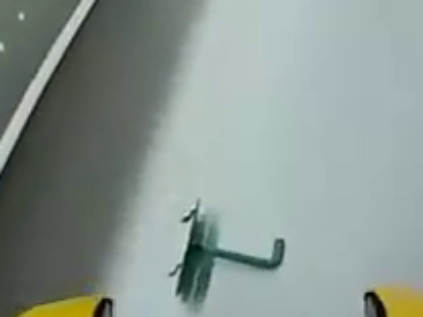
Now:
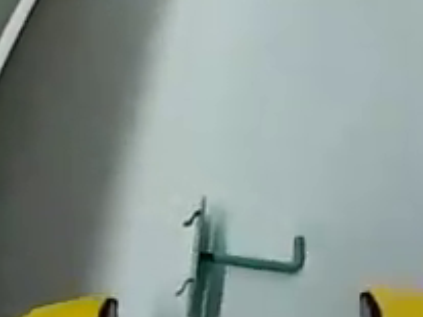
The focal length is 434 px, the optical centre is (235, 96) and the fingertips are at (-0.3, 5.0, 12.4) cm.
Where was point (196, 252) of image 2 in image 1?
[188, 244]
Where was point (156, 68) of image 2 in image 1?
[180, 93]
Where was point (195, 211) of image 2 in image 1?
[191, 210]
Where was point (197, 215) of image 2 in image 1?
[193, 213]
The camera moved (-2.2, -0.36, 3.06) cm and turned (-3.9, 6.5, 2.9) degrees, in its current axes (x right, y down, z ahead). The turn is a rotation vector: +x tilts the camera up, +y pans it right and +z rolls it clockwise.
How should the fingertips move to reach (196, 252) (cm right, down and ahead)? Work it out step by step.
Same point in image 1: (188, 244)
Lens distortion: small
Corrected for the turn = (188, 244) rotated by (3.9, -6.5, -2.9) degrees = (146, 217)
Shift in x = 146 − 196 = -50 px
Pixels from centre = 146 − 235 = -89 px
Depth = (focal length × move right − pixels from centre × move ahead) ÷ shift = (434 × (-2.2) − (-89) × 3.06) ÷ (-50) = (-954.8 − (-272.34)) ÷ (-50) = -682.46 ÷ (-50) = 13.6 cm
Right of the camera ≈ -1.3 cm
Down from the camera ≈ 5.2 cm
Offset = (right, down, depth) − fingertips = (-1.3, 5.2, 13.6) − (-0.3, 5.0, 12.4) = (-1.0, 0.2, 1.2) cm
Between the fingers? maybe
